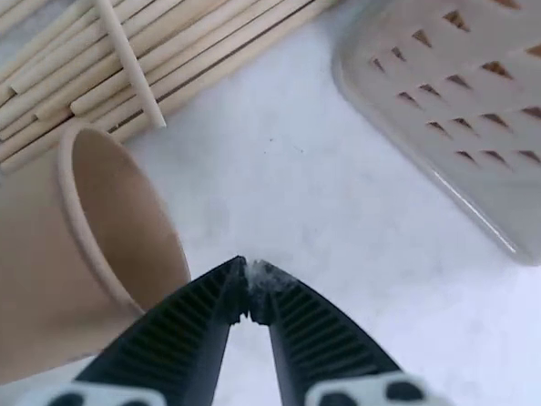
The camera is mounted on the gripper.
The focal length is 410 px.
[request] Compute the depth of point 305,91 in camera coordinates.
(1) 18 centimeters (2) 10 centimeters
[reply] (1) 18 centimeters
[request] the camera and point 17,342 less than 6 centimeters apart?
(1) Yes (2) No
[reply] (2) No
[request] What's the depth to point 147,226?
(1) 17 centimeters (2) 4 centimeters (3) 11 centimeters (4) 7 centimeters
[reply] (1) 17 centimeters
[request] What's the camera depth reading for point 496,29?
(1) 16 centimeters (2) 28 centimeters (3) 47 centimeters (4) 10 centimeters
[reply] (4) 10 centimeters
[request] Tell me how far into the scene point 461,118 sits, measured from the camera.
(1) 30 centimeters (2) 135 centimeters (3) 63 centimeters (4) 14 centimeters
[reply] (4) 14 centimeters
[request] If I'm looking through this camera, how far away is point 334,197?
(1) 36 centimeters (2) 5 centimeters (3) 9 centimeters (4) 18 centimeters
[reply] (4) 18 centimeters
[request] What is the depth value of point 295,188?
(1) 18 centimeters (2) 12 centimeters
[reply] (1) 18 centimeters
